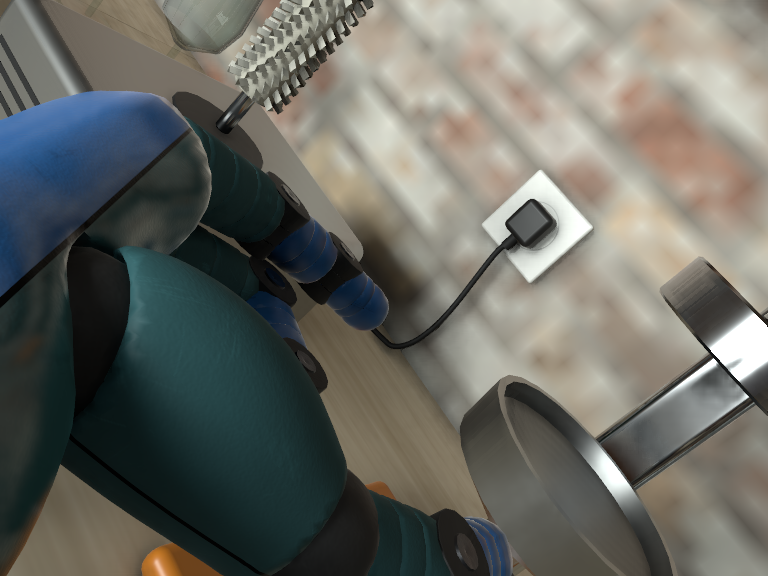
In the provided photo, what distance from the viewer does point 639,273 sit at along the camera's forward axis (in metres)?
0.677

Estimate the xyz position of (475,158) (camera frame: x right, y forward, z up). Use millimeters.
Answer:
(98, 770, 139)

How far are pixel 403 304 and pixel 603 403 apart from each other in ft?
0.781

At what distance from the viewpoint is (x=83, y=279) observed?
81 mm

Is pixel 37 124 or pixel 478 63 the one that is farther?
pixel 478 63

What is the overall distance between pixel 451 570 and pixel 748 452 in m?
0.591

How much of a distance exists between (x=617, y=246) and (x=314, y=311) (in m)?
0.300

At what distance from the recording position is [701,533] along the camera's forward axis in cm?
63.2

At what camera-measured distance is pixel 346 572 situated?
100 millimetres

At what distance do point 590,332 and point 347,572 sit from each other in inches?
24.76

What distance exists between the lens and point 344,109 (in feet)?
2.819

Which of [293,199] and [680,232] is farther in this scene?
[680,232]

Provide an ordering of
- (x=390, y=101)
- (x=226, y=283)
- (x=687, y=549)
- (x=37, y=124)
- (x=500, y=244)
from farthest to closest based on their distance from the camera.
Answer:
(x=390, y=101) → (x=500, y=244) → (x=687, y=549) → (x=226, y=283) → (x=37, y=124)

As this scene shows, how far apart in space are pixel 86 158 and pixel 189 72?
513 millimetres

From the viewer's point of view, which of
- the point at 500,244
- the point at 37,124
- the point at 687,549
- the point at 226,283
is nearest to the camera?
the point at 37,124

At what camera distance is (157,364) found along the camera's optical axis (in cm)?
8.1

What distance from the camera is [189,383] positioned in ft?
0.272

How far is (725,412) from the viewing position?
1.249 ft

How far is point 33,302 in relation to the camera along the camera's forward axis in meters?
0.070

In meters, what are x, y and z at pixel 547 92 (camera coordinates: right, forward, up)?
(0.168, 0.737, 0.201)

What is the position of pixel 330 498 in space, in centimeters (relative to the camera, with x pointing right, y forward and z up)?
(-0.7, 9.8, -2.9)

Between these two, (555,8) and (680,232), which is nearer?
(680,232)

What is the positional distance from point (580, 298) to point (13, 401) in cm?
67.6
